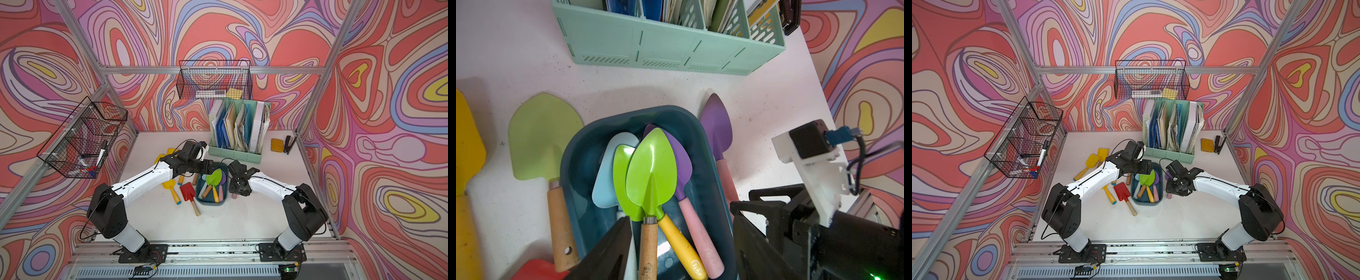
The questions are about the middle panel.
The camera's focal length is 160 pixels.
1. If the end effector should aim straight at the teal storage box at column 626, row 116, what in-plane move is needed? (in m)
It needs 0.061 m left and 0.029 m up.
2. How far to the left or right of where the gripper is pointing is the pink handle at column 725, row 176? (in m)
0.080 m right to line up with the pink handle at column 725, row 176.
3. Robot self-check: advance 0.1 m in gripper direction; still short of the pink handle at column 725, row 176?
yes
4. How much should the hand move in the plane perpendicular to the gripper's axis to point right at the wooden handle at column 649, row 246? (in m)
Translate 0.039 m left and 0.114 m down.
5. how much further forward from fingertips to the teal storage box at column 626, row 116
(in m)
Something like 0.105 m.
